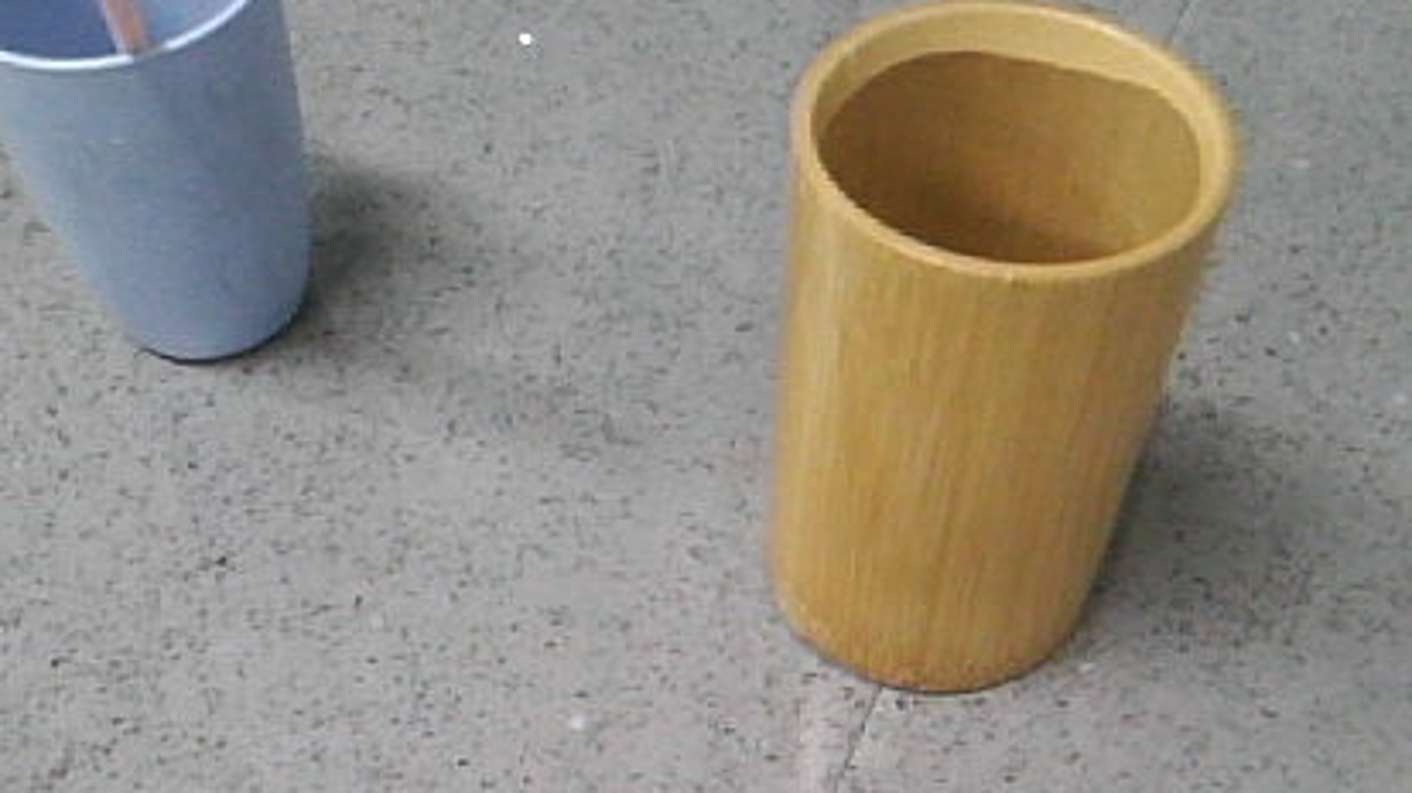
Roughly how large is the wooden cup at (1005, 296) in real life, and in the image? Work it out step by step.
Real span ≈ 14.8 cm
Endpoints: (984, 686), (1022, 3)
Span in the image = √((1022 - 984)² + (686 - 3)²) = 684 px
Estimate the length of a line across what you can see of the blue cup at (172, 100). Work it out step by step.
Real span ≈ 7.2 cm
Endpoints: (24, 178), (288, 41)
Span in the image = √((288 - 24)² + (178 - 41)²) = 297 px
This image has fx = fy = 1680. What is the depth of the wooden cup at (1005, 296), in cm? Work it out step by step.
Distance = focal length · real span / span in the image = 1680 · 14.8 / 684 = 36.4 cm
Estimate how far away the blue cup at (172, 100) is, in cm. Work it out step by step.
Distance = focal length · real span / span in the image = 1680 · 7.2 / 297 = 40.7 cm
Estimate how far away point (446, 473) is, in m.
0.441
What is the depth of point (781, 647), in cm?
40.5
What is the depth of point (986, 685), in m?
0.394
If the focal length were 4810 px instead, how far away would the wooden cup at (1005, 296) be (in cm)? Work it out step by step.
Distance = focal length · real span / span in the image = 4810 · 14.8 / 684 = 104.1 cm
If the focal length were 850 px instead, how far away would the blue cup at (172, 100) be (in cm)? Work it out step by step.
Distance = focal length · real span / span in the image = 850 · 7.2 / 297 = 20.6 cm
